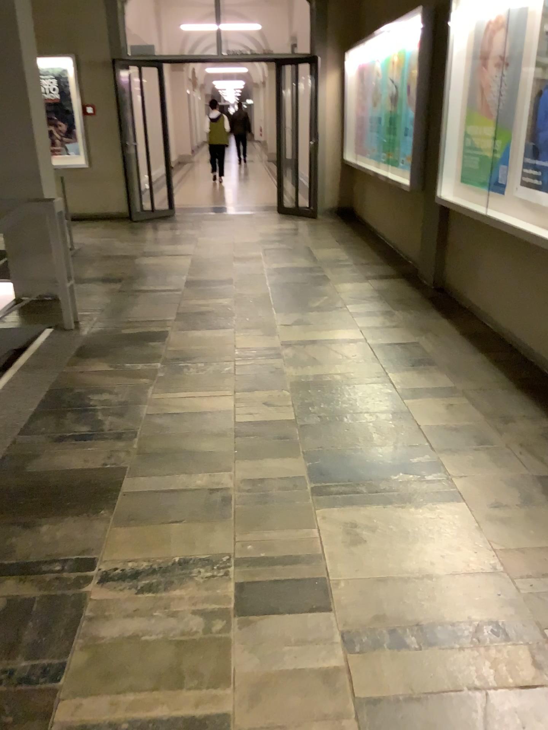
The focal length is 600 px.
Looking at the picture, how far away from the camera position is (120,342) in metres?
4.02

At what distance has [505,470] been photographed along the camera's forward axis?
253 centimetres

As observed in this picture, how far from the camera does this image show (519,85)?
3496 millimetres

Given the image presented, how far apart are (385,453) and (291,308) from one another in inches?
83.6

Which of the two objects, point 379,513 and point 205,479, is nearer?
point 379,513

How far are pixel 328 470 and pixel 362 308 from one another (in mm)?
2276

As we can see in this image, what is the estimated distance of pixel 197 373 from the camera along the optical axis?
11.5ft

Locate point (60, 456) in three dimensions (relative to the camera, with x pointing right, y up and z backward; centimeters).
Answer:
(-95, -45, -270)

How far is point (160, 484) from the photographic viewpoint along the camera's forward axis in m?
2.48

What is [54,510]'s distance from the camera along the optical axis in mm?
2330

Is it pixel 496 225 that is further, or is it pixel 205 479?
pixel 496 225

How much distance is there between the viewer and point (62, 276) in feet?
14.1

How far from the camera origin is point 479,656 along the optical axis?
1655 mm

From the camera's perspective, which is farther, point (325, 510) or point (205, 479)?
point (205, 479)

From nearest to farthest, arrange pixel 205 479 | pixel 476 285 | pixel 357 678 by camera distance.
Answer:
1. pixel 357 678
2. pixel 205 479
3. pixel 476 285

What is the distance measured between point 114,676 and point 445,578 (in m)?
1.04

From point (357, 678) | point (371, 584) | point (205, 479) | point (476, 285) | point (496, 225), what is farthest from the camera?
point (476, 285)

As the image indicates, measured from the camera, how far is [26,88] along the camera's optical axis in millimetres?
4594

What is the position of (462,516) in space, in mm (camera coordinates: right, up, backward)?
(703, -591, -2238)

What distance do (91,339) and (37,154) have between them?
166 centimetres

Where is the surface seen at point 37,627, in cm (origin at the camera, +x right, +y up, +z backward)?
(-69, -80, -177)

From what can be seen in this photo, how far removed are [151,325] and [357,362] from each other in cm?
155

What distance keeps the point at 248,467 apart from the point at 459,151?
3.22 metres
